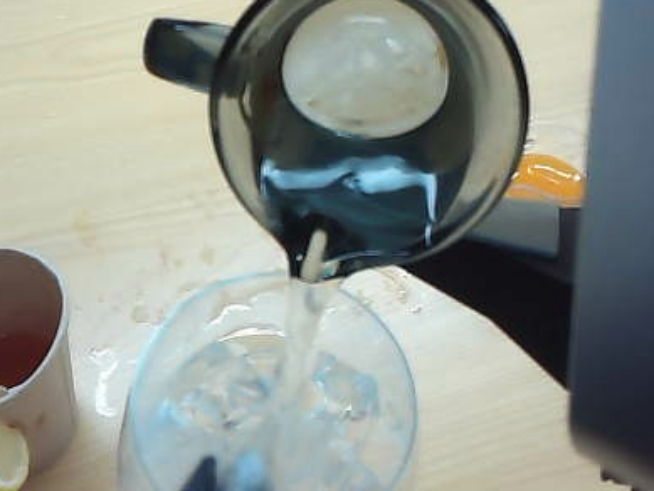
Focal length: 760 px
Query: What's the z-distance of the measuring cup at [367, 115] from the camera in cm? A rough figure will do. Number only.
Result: 16
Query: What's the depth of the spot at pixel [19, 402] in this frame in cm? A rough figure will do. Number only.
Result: 29
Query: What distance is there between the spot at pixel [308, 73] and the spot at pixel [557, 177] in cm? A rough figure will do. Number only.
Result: 30
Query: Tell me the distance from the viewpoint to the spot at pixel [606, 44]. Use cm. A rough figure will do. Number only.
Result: 7
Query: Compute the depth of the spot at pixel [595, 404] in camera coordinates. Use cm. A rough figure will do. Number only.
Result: 8
